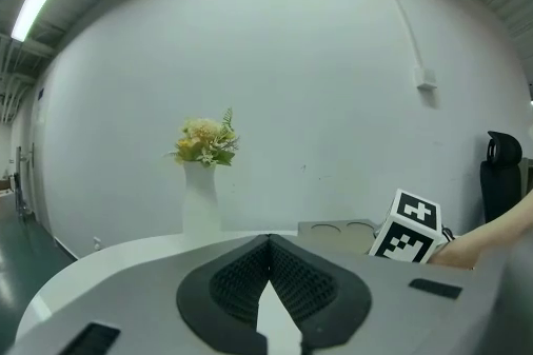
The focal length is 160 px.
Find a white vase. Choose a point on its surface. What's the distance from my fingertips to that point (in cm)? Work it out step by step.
Where the fingertips would meet: pixel (278, 231), depth ≈ 11.0 cm
White vase: pixel (201, 220), depth ≈ 32.8 cm
Ahead = object depth - fingertip depth = 32.8 - 11.0 = 21.8 cm
Right of the fingertips ≈ -15.7 cm
Down from the fingertips ≈ 8.6 cm
Total distance = √(ahead² + right² + down²) = √(21.8² + (-15.7)² + 8.6²) = 28.2 cm
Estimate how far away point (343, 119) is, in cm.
50.9
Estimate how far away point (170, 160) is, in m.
0.586
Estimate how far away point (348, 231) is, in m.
0.393
